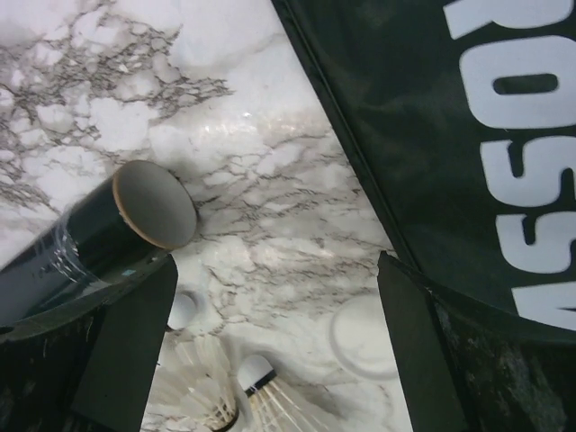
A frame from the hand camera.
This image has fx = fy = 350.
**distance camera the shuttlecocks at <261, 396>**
25.3 centimetres

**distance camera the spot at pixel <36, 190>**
31.7 centimetres

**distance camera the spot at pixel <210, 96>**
24.3 centimetres

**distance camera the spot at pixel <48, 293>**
23.7 centimetres

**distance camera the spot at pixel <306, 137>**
22.9 centimetres

